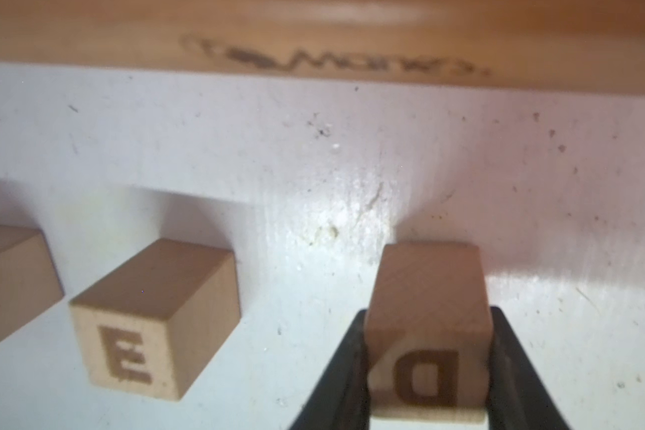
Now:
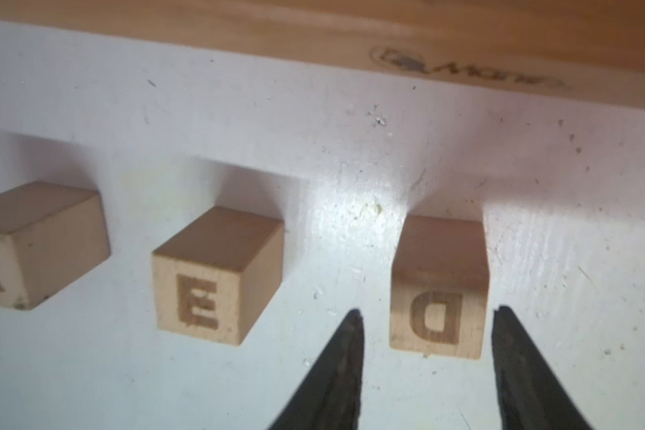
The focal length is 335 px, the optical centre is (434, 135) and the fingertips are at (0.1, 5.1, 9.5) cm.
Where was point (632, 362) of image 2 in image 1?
out of view
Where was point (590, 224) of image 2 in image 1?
[585, 237]
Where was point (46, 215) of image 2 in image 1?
out of view
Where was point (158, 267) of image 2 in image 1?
[78, 318]
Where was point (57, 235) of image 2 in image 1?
out of view
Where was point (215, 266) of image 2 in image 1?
[138, 314]
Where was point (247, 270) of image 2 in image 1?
[176, 316]
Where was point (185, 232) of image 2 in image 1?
[113, 274]
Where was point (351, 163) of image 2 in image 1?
[298, 181]
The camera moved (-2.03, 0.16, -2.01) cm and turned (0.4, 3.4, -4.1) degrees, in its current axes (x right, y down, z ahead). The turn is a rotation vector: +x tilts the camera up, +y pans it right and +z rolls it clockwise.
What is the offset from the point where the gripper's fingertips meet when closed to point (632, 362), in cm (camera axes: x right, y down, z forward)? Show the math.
Match in image 1: out of view, so can't triangulate
Depth: about 13.9 cm
Right of the camera: about 8.3 cm
Down from the camera: about 8.8 cm
From the fingertips = (right, down, depth) - fingertips = (8.3, 8.8, 13.9) - (0.1, 5.1, 9.5) = (8.2, 3.7, 4.4) cm
Between the fingers? no
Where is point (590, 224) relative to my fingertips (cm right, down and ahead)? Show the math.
Match in image 1: (585, 237)
Lens distortion: small
Corrected for the turn = (585, 237) rotated by (-0.4, -3.4, 4.1) degrees = (554, 247)
Disparity in x = 554 - 590 = -36 px
Pixels from centre = 554 - 434 = 120 px
Depth = (focal length * move right - pixels from centre * move ahead) / disparity = (335 * (-2.03) - 120 * (-2.01)) / (-36) = (-680.05 - (-241.2)) / (-36) = -438.85 / (-36) = 12.2 cm
Right of the camera: about 5.7 cm
Down from the camera: about 3.0 cm
From the fingertips = (right, down, depth) - fingertips = (5.7, 3.0, 12.2) - (0.1, 5.1, 9.5) = (5.6, -2.1, 2.7) cm
Between the fingers? no
